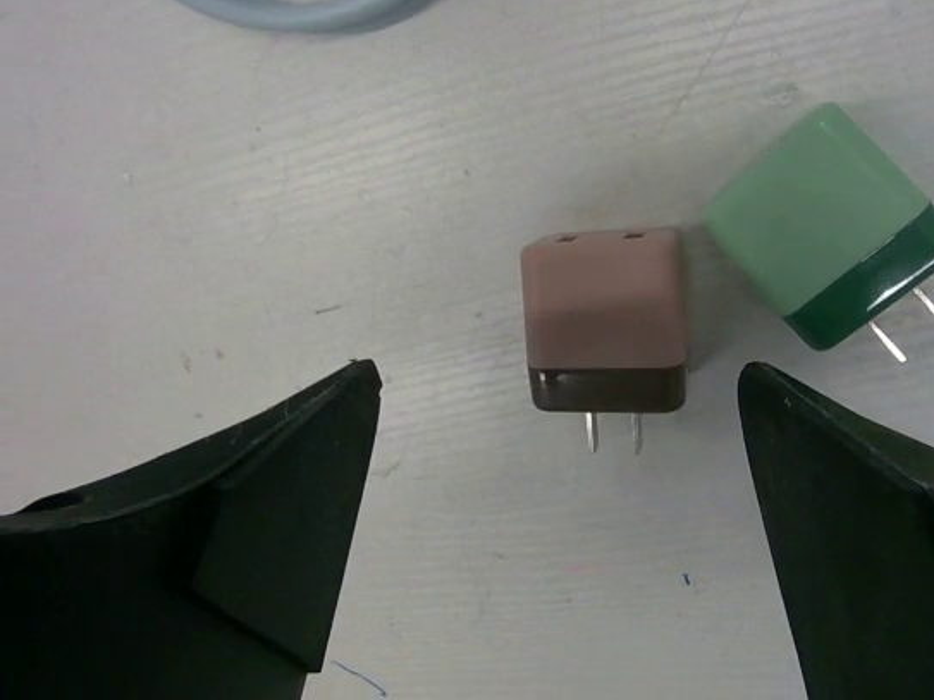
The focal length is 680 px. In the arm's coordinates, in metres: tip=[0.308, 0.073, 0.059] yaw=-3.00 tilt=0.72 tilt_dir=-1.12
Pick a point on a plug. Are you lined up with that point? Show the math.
Plug: pixel (823, 222)
Where the gripper would land if it went straight down: (583, 350)
Offset right in the picture ≈ 0.055 m
Offset up in the picture ≈ 0.034 m
Picture right, in the arm's axes = (cos(yaw), sin(yaw)) = (cos(-3.00), sin(-3.00)) = (-0.990, -0.141)
Picture up, in the arm's axes = (-sin(yaw), cos(yaw)) = (0.141, -0.990)
Move = offset right · picture right + offset up · picture up = 0.055 · (-0.990, -0.141) + 0.034 · (0.141, -0.990) = (-0.050, -0.041) m
Goal = tip + move = (0.308, 0.073) + (-0.050, -0.041) = (0.258, 0.032) m
Length of the move = √((-0.050)² + (-0.041)²) = 0.065 m
Lined up (within 0.02 m)? 0.065 ≥ 0.02, so no
